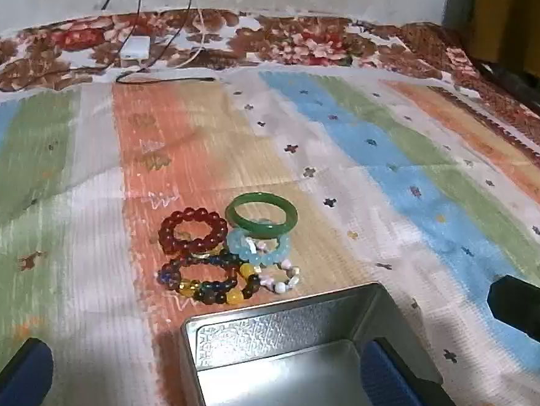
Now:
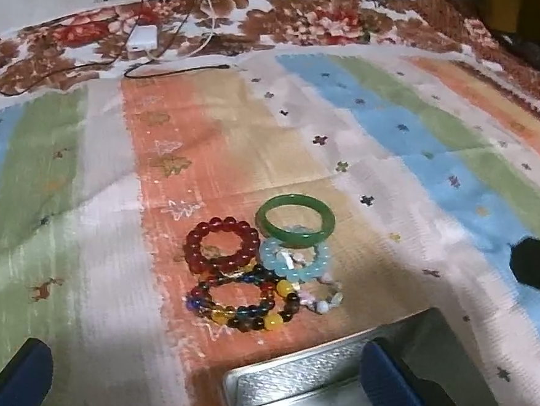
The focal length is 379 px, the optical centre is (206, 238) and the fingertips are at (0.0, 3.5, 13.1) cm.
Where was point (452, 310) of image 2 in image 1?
[402, 298]
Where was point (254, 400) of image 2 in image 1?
[214, 360]
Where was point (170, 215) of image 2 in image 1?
[149, 205]
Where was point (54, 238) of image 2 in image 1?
[42, 218]
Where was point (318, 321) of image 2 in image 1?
[275, 300]
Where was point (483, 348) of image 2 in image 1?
[430, 332]
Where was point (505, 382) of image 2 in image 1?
[452, 363]
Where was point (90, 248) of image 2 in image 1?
[75, 228]
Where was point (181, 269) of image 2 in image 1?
[155, 249]
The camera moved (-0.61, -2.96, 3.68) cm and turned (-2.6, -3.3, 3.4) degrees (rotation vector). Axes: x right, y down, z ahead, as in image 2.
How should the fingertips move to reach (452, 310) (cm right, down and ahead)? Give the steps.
In image 1: (402, 298)
Lens distortion: too large to triangulate
Estimated depth ≈ 25.8 cm
Right of the camera ≈ 20.0 cm
Down from the camera ≈ 5.9 cm
Offset = (right, down, depth) - fingertips = (20.0, 5.9, 25.8) - (0.0, 3.5, 13.1) = (20.0, 2.4, 12.7) cm
Between the fingers? no
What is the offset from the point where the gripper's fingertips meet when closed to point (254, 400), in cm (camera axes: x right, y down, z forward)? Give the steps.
In image 1: (214, 360)
Lens distortion: too large to triangulate
Estimated depth ≈ 21.3 cm
Right of the camera ≈ 2.9 cm
Down from the camera ≈ 9.8 cm
Offset = (right, down, depth) - fingertips = (2.9, 9.8, 21.3) - (0.0, 3.5, 13.1) = (2.9, 6.3, 8.2) cm
Between the fingers? no
